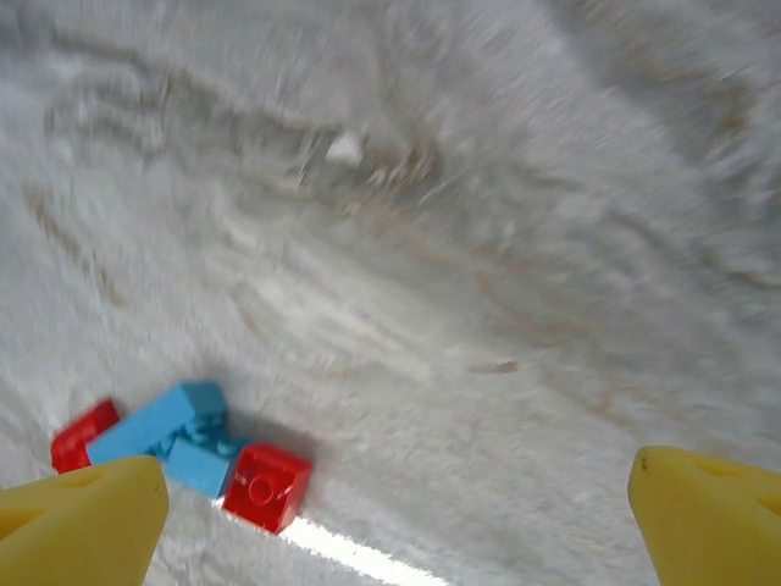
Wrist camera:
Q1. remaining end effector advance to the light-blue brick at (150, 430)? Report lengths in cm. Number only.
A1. 11.7

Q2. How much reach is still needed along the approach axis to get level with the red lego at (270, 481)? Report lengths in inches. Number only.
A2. 3.9

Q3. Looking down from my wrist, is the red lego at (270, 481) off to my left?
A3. Yes

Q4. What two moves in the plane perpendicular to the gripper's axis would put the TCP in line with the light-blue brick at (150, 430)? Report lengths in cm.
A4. 12.2 to the left; 9.2 down

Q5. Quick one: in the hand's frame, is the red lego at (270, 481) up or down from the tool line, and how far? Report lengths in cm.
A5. 10.8 down

